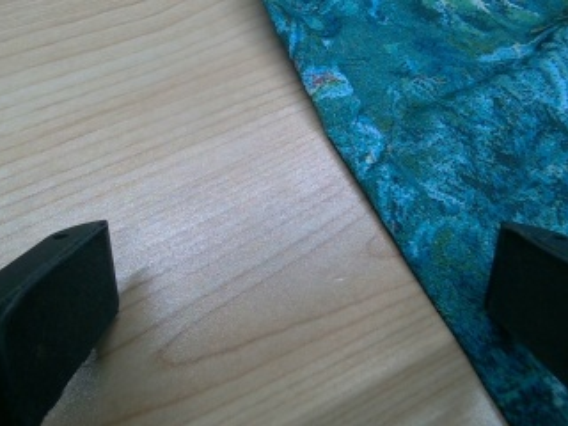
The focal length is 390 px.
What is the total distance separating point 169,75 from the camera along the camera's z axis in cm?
12.9

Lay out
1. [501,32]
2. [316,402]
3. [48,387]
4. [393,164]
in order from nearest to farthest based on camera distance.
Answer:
[48,387] → [316,402] → [393,164] → [501,32]

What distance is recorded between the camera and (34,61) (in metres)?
0.129

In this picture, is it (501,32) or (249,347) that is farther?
(501,32)

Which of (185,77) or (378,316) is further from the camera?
(185,77)

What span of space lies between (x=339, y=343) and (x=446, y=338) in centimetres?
2.6

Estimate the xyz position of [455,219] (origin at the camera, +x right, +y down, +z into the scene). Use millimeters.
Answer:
(48, 2, 110)

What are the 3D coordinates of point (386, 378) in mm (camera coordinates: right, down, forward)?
(24, 39, 90)

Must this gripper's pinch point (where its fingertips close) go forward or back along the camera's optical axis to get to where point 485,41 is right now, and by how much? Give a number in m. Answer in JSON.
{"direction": "forward", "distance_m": 0.031}

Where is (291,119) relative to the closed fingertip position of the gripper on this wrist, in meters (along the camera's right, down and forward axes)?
(-0.001, -0.038, 0.010)

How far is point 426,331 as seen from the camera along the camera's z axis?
0.096m

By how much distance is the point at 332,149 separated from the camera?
4.70 inches

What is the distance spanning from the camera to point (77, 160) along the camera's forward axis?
0.367 ft

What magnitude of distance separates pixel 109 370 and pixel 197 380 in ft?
0.068

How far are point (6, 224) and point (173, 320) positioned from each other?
0.180ft

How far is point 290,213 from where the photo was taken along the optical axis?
0.355 ft

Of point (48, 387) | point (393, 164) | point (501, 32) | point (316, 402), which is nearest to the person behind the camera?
point (48, 387)

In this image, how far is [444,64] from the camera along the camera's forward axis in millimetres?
138

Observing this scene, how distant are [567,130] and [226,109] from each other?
0.107m

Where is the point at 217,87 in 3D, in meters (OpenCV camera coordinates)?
(-0.022, -0.042, 0.128)

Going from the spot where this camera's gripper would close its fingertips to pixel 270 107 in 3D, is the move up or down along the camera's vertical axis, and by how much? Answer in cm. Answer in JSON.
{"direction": "up", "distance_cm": 4.2}

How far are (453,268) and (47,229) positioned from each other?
0.360ft

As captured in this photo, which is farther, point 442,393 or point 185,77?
point 185,77

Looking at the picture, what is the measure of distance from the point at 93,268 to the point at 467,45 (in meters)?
0.145

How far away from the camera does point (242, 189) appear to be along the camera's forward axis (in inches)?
4.37

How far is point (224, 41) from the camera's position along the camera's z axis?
0.455 ft

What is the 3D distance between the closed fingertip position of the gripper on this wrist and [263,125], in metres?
0.038
